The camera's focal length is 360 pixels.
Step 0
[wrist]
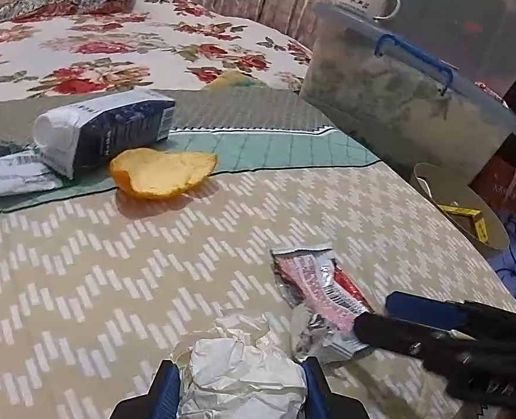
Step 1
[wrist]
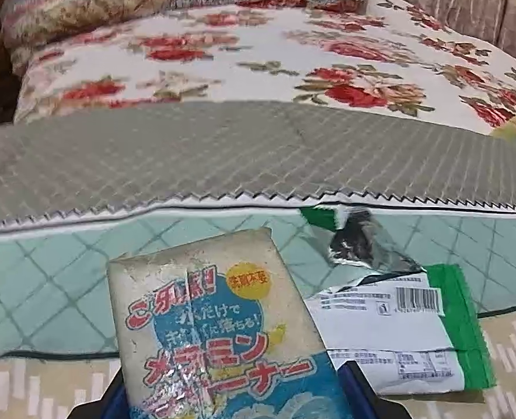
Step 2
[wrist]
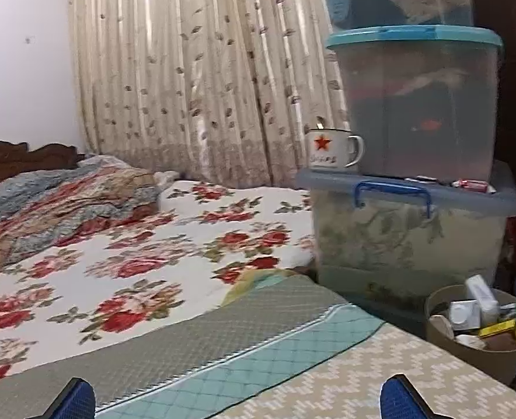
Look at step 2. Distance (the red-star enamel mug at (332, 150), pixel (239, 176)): 103.8 centimeters
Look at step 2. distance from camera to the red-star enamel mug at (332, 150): 71.5 centimeters
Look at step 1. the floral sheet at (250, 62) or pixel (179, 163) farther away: the floral sheet at (250, 62)
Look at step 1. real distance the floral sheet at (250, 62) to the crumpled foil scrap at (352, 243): 52.9 centimeters
